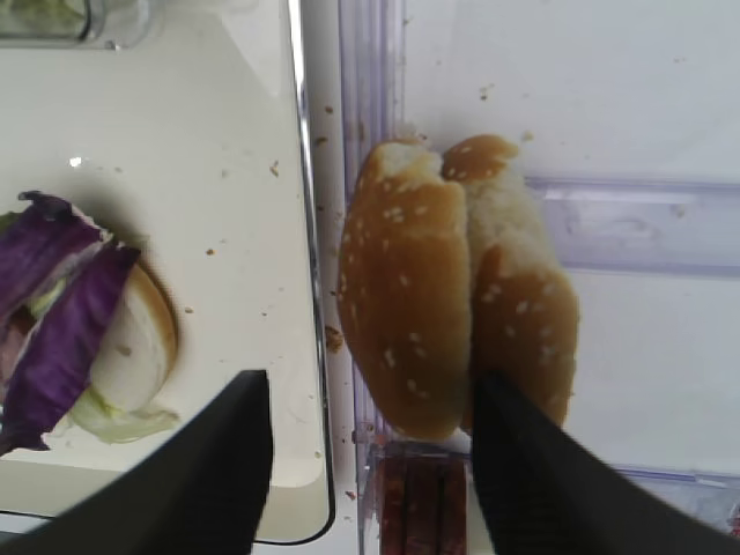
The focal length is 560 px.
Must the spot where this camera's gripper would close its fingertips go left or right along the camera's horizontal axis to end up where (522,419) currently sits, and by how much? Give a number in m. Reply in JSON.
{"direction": "right", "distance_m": 0.025}

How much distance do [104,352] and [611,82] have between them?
21.6 cm

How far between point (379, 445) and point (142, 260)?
0.132 m

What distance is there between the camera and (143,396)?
243mm

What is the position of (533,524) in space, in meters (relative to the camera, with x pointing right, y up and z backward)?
(0.023, -0.038, -0.081)

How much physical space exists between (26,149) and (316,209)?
0.110m

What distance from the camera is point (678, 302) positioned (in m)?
0.208

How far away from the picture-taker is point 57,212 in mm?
195

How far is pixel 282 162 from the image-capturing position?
201 mm

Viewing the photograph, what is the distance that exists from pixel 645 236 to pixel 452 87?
0.085 metres

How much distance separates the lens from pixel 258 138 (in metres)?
0.198

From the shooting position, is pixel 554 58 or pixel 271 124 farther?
pixel 271 124

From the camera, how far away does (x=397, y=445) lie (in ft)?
0.845

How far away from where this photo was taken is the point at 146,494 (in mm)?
74

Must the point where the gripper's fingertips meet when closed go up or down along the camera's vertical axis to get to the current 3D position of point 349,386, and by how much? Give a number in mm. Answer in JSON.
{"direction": "down", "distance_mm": 31}

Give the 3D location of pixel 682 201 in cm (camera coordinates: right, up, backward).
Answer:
(10.4, 1.9, -19.1)

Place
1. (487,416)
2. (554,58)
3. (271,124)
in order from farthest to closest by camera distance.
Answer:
(271,124) > (554,58) > (487,416)

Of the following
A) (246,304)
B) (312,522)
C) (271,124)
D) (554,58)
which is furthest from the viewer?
(312,522)

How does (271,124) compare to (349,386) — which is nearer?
(271,124)

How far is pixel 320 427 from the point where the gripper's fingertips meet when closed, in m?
0.148

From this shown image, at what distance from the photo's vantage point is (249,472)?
0.102m

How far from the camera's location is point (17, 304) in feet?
0.652

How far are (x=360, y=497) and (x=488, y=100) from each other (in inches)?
7.95

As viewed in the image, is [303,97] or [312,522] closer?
[303,97]

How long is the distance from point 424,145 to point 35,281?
0.141m

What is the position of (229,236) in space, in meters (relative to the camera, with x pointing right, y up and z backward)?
(-0.055, 0.009, -0.218)

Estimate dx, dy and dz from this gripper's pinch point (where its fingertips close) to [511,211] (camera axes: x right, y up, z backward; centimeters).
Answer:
(3.4, 3.7, -1.3)
